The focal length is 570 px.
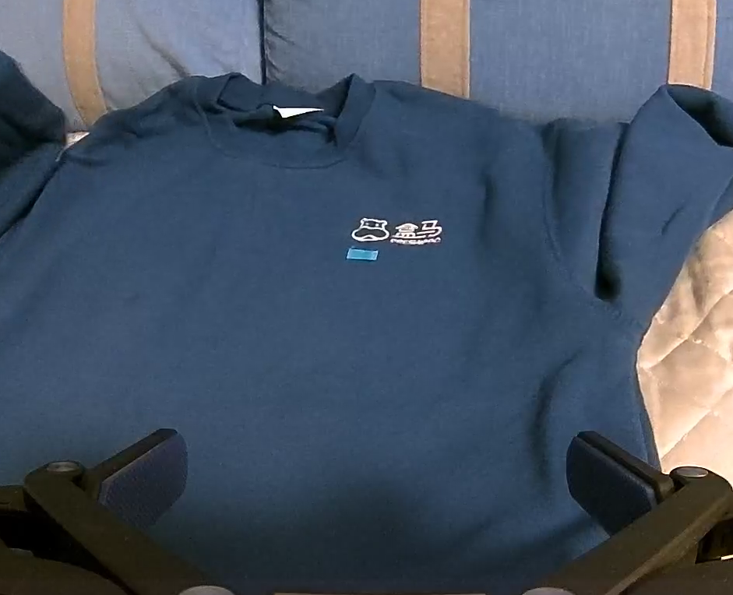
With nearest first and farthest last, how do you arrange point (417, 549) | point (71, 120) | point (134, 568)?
1. point (134, 568)
2. point (417, 549)
3. point (71, 120)

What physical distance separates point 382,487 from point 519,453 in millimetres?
56

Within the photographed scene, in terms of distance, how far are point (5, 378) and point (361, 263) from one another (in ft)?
0.72

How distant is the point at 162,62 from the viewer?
0.53 meters

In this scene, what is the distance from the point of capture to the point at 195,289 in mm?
337

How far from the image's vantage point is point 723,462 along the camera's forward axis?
0.23 m

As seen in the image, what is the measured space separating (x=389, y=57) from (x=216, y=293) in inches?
11.33

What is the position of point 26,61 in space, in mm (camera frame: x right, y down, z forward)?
(-385, -265, 540)

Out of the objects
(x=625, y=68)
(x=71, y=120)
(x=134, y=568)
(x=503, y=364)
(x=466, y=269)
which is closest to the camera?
(x=134, y=568)

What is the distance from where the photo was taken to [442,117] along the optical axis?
465mm

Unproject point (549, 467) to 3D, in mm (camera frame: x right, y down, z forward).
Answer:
(71, 67, 215)

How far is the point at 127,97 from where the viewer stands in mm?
559

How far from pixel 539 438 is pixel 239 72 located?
464 millimetres

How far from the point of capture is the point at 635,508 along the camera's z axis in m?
0.09

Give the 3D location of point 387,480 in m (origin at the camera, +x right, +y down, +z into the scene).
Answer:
(0.008, 0.070, 0.216)

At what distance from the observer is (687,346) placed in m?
0.29

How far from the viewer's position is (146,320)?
12.43 inches

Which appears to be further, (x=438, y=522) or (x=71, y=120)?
(x=71, y=120)

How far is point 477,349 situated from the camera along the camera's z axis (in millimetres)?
270

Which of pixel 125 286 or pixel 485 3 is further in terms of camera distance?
pixel 485 3

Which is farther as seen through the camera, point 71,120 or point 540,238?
point 71,120

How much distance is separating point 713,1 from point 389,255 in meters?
0.36

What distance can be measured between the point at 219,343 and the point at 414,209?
164 millimetres
